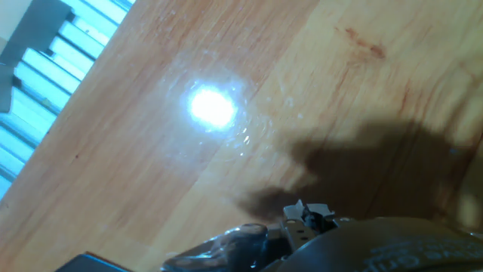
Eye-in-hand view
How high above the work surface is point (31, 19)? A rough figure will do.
40 mm
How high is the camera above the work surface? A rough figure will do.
376 mm
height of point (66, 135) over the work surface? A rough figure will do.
0 mm
